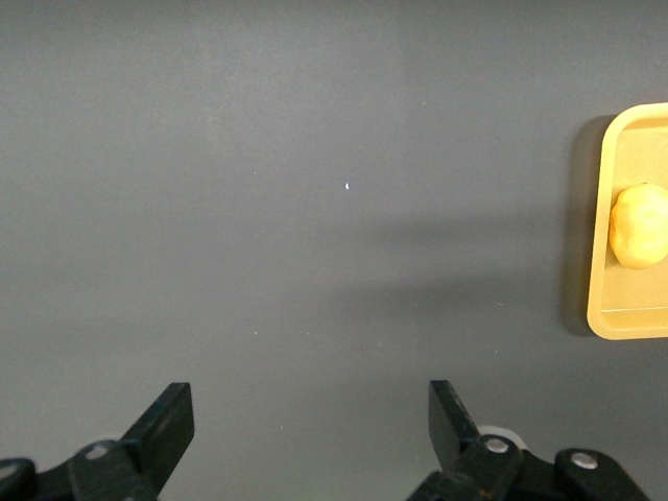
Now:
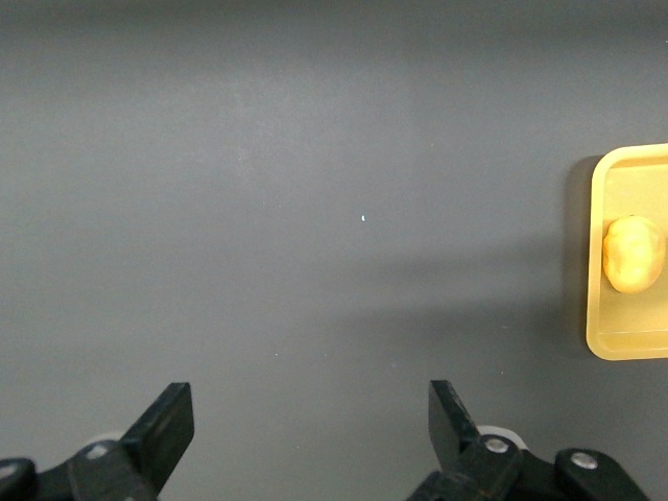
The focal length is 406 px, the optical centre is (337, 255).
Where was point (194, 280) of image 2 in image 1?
[164, 254]
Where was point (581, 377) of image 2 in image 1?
[580, 356]
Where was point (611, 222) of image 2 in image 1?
[621, 191]
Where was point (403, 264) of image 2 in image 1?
[391, 237]
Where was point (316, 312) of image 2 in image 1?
[297, 289]
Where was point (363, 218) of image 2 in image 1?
[347, 186]
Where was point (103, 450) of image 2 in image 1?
on the gripper
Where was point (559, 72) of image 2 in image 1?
[572, 16]
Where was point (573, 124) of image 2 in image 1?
[584, 79]
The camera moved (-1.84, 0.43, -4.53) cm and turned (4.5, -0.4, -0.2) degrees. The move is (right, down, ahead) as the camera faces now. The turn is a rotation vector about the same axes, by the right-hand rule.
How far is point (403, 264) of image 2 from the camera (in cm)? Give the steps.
In image 1: (391, 237)
Lens distortion: small
Without the rotation = (391, 237) rotated by (-4.5, 0.4, 0.2) degrees = (394, 269)
Shift in x = 394 - 403 = -9 px, too small to triangulate
Estimated depth ≈ 52.7 cm
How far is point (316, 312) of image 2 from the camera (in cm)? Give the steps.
In image 1: (297, 289)
Lens distortion: small
Without the rotation = (297, 289) rotated by (-4.5, 0.4, 0.2) degrees = (299, 321)
Shift in x = 299 - 316 = -17 px
Pixels from centre = 299 - 337 = -38 px
Depth = (focal length × move right - pixels from centre × move ahead) / shift = (406 × (-1.84) - (-38) × (-4.53)) / (-17) = (-747.04 - 172.14) / (-17) = -919.18 / (-17) = 54.1 cm
